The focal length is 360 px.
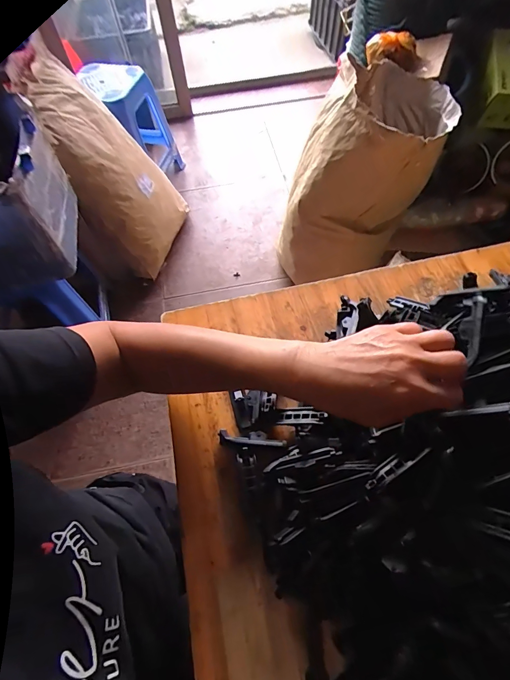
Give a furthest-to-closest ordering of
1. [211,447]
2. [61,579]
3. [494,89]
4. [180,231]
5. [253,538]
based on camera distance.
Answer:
[180,231] > [494,89] > [211,447] > [253,538] > [61,579]

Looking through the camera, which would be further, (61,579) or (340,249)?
(340,249)

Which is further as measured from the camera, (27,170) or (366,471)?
(27,170)

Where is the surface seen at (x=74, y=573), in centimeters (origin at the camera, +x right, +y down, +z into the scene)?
(-11.5, 14.9, 23.0)

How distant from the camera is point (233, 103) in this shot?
1.81 m

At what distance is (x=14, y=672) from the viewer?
184 mm

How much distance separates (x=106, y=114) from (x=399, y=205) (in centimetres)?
86.5

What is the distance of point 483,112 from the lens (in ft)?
3.57

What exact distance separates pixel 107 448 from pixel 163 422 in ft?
0.61

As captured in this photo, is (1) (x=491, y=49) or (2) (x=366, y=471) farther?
(1) (x=491, y=49)

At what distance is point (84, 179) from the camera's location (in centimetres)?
105.1

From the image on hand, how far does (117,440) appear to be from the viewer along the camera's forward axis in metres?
1.13

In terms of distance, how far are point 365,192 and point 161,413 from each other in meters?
0.87

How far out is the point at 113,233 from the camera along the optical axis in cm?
119.7

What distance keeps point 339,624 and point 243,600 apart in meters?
0.08

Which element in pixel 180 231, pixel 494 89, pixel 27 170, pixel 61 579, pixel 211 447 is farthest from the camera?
pixel 180 231

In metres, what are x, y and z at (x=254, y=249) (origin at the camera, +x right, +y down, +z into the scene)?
(-0.001, -0.371, 1.480)

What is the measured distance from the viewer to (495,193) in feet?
3.80

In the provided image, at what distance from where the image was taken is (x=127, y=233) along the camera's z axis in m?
1.20

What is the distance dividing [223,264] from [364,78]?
72.6 centimetres

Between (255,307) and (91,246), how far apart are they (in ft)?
3.32

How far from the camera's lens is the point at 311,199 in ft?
3.26

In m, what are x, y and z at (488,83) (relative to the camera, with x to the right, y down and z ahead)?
(0.688, -0.755, 1.061)
